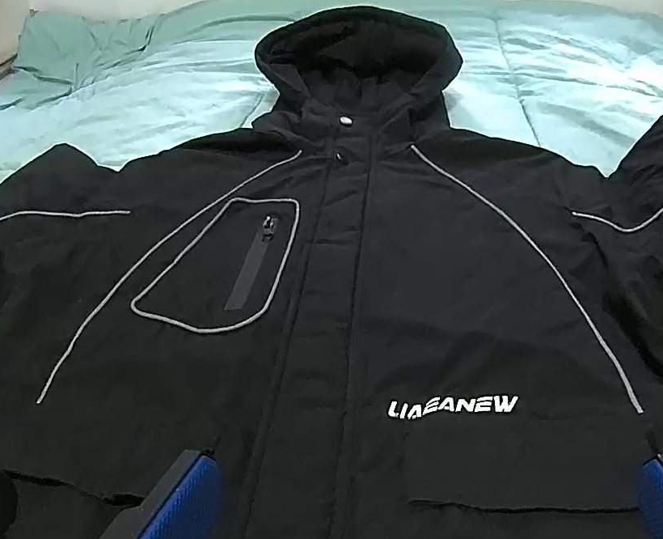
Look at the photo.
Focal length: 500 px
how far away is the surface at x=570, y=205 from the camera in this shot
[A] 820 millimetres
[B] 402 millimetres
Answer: [B]
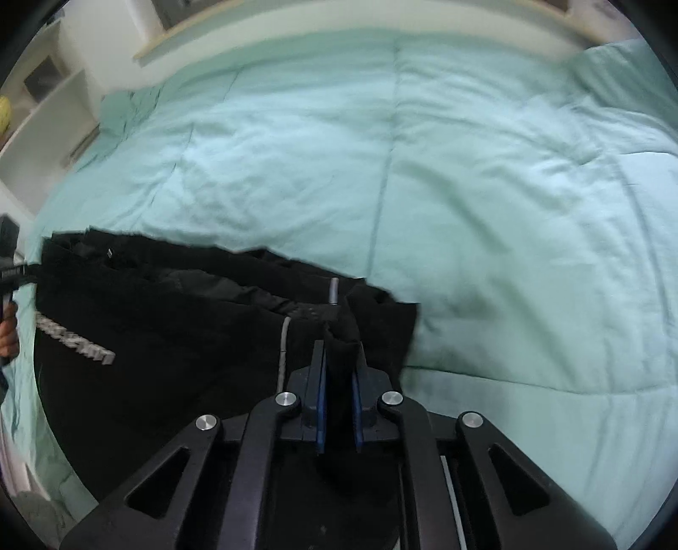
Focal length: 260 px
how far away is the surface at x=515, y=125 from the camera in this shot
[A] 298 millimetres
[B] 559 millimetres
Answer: [A]
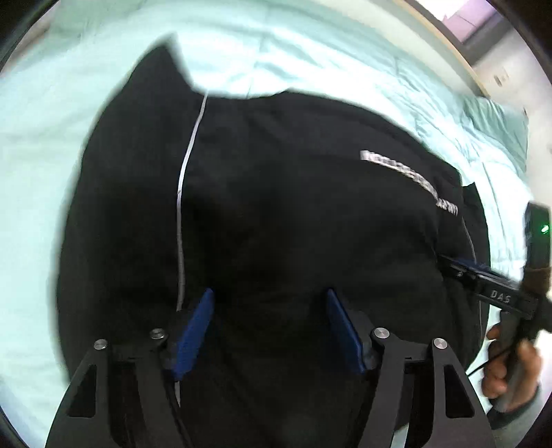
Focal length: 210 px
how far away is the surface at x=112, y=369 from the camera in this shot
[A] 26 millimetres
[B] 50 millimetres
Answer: [B]
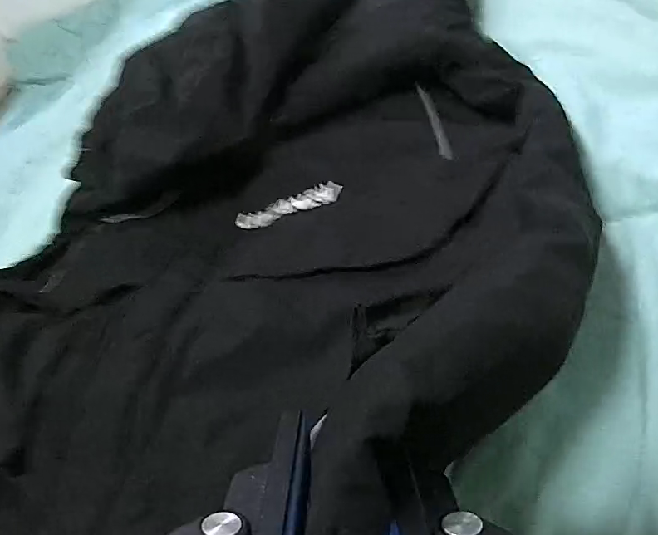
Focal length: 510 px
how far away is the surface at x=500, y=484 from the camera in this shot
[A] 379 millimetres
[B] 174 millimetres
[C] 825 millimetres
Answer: [B]
